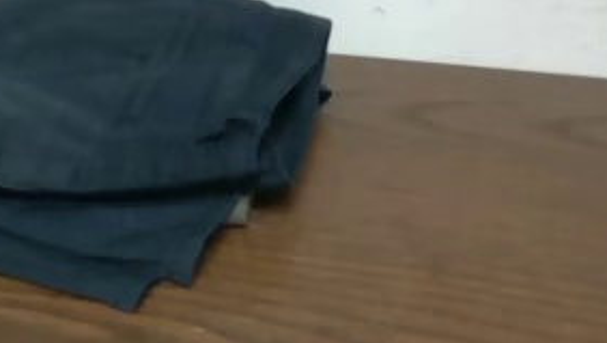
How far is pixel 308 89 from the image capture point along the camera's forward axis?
46.2cm

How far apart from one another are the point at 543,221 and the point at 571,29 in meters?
0.239

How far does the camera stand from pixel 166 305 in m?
0.343

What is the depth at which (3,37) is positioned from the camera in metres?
0.454

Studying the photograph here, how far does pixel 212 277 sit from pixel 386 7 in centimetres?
32.4

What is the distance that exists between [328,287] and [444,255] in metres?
0.072

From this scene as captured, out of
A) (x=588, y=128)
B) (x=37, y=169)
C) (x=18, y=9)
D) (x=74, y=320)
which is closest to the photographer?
(x=74, y=320)

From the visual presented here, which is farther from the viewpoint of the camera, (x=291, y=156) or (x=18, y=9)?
(x=18, y=9)

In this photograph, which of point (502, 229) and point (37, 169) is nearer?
point (37, 169)

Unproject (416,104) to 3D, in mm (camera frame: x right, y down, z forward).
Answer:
(88, -52, 545)

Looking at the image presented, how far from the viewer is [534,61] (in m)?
0.609

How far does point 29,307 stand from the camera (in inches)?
13.21

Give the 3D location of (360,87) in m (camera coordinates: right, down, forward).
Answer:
(0.046, -0.068, 0.564)

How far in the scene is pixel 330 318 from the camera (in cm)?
34.3

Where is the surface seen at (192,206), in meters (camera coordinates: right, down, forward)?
(-0.060, 0.019, 0.379)

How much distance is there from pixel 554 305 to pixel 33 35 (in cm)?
36.1

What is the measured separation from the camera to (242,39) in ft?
1.593

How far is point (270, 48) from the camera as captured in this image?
47.5 centimetres

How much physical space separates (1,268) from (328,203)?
0.606ft

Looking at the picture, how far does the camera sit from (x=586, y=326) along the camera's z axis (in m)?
0.351

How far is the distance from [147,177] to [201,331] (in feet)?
0.296

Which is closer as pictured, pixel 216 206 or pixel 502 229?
pixel 216 206

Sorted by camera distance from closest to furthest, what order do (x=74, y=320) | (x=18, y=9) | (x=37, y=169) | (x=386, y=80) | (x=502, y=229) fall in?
(x=74, y=320) → (x=37, y=169) → (x=502, y=229) → (x=18, y=9) → (x=386, y=80)
